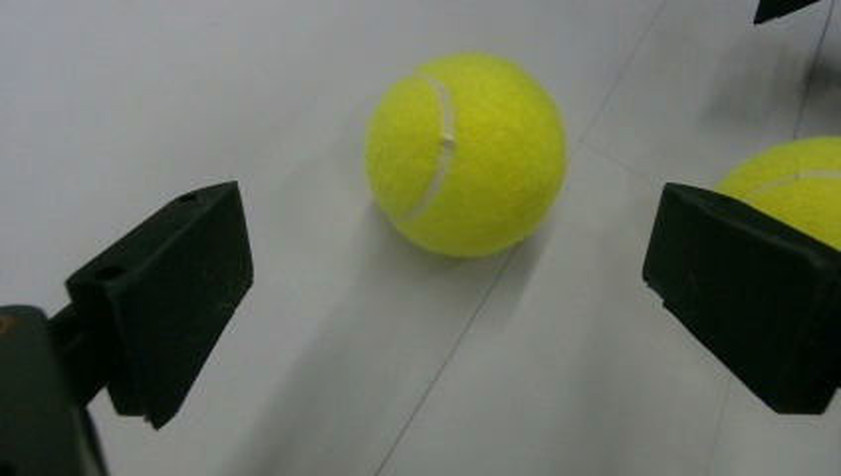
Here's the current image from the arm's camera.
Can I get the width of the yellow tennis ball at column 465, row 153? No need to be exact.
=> 59 mm.
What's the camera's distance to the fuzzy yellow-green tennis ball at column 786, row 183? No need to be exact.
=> 136 mm.
